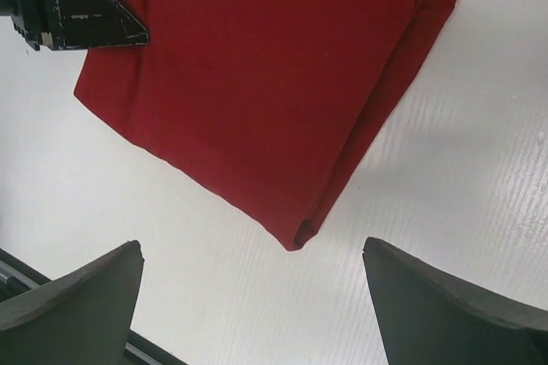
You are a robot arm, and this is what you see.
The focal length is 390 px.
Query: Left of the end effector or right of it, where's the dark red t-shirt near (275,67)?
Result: right
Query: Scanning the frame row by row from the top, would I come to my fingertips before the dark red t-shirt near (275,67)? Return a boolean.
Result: false
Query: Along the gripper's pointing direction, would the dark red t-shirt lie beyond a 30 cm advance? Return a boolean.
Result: false
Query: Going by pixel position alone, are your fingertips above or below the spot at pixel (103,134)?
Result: below
